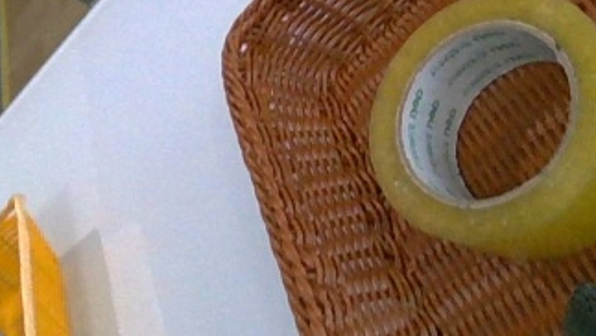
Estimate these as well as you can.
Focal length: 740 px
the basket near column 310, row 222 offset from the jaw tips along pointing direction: 0.239 metres.
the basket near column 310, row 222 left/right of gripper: Right.
